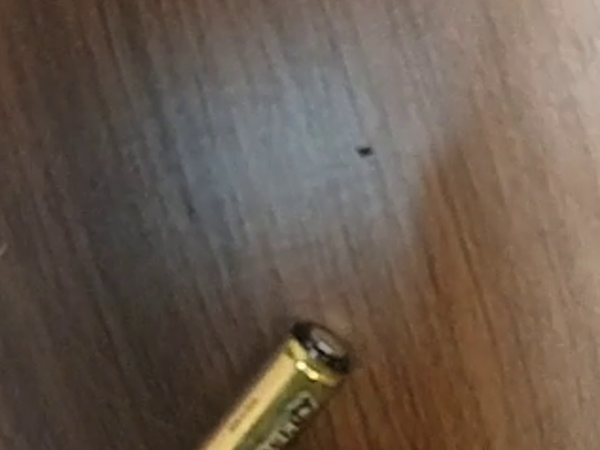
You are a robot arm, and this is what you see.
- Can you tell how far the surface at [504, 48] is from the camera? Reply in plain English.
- It's roughly 8.8 cm from the lens.
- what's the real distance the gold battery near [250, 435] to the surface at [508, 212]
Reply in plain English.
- I get 5.1 cm.
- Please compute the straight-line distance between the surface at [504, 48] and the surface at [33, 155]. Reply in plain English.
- Looks like 7.9 cm.
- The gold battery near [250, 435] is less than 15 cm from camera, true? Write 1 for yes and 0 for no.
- 1
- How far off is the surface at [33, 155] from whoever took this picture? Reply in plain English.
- It's about 10.3 cm away.
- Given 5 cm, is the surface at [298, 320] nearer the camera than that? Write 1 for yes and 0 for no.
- 0
